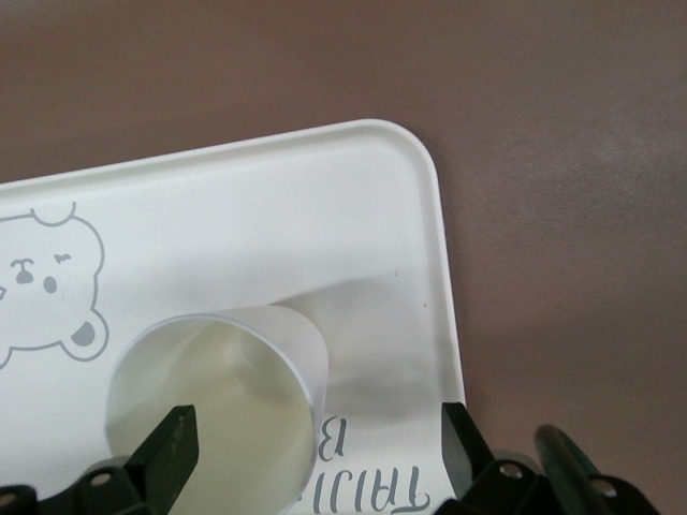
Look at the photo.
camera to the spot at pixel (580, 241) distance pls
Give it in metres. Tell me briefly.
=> That's 0.20 m.
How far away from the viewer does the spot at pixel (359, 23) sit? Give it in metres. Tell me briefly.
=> It's roughly 0.21 m from the lens.
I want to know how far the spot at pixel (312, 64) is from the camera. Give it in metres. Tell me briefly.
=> Looks like 0.21 m.
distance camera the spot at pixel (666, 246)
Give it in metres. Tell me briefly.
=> The camera is 0.20 m from the spot at pixel (666, 246).
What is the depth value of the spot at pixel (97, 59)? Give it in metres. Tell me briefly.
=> Close to 0.23 m.
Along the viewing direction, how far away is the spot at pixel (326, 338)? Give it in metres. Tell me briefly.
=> Approximately 0.22 m.
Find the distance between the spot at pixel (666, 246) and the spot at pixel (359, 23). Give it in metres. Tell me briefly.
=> Close to 0.19 m.
